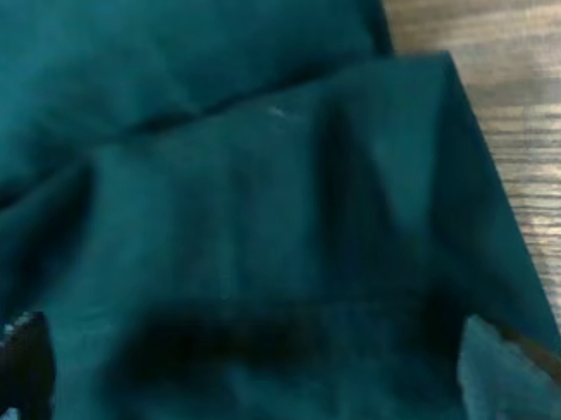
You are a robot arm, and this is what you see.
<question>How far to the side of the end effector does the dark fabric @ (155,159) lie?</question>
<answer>3.0 centimetres to the left.</answer>
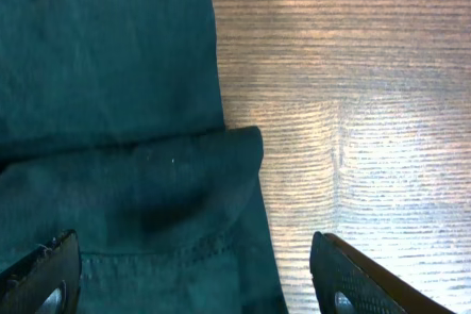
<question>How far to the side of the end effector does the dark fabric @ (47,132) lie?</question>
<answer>6.9 centimetres to the left.</answer>
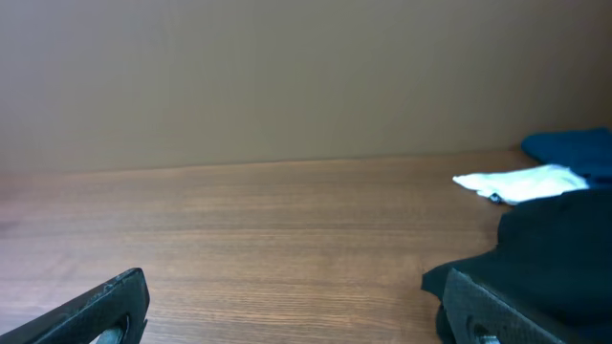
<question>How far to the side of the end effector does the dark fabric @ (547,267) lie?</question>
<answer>22.0 centimetres to the right.</answer>
